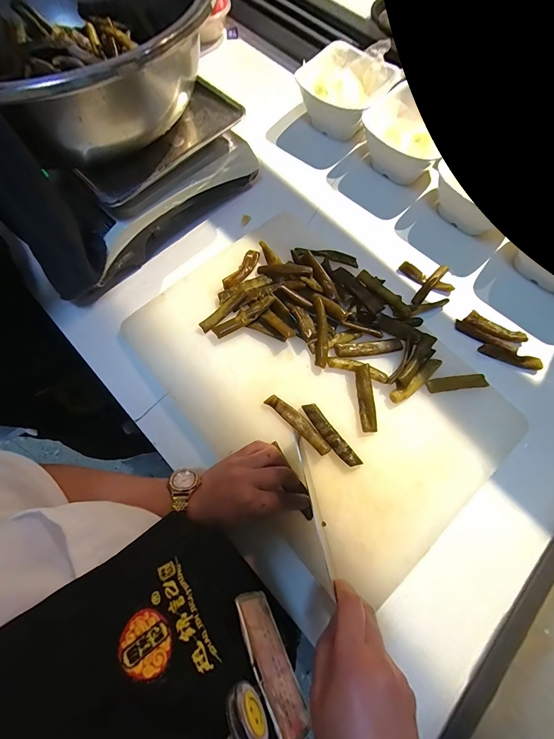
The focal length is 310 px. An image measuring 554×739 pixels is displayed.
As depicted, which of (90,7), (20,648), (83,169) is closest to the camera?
(20,648)

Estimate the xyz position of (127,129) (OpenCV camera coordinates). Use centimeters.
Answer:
(-17.7, -28.6, 36.5)

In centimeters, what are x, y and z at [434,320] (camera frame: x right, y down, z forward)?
(23.3, -7.4, 46.7)

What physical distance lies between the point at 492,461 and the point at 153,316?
48.7cm

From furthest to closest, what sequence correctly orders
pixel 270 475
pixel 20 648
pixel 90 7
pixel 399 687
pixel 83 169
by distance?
pixel 90 7
pixel 83 169
pixel 270 475
pixel 399 687
pixel 20 648

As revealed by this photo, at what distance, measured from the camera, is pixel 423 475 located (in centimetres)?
38.6

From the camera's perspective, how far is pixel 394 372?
1.359 feet

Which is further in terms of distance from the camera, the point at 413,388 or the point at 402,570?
the point at 413,388

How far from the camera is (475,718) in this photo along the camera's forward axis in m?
0.305

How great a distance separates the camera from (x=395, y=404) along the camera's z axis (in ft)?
1.338

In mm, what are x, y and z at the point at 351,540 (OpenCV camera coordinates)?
(84, 192, 360)

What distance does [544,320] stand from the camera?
473 mm

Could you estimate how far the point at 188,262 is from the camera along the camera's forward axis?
1.657 ft

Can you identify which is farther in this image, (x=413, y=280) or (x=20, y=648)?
(x=413, y=280)

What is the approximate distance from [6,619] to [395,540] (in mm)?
346

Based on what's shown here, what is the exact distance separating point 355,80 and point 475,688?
868 millimetres

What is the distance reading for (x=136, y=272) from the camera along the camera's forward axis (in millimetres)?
489

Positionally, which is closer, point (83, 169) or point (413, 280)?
point (83, 169)

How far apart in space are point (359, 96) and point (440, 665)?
33.09 inches

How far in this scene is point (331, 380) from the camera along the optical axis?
415mm

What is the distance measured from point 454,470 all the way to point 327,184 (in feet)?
1.639

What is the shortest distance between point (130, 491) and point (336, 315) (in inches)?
12.69

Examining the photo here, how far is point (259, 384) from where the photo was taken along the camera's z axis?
1.335 feet
